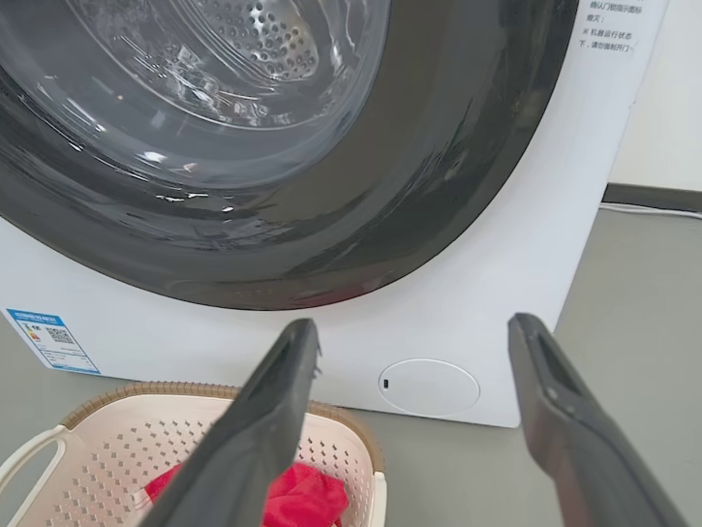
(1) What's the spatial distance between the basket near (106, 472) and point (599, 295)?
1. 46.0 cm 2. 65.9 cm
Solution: 2
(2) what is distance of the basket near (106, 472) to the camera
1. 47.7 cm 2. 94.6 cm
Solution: 1
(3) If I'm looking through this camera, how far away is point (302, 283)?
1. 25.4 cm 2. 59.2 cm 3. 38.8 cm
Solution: 3
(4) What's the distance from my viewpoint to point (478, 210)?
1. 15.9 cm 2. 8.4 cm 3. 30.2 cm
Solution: 3
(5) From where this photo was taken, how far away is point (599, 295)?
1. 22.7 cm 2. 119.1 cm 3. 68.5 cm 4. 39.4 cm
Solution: 3
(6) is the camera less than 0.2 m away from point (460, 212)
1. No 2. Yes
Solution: 1
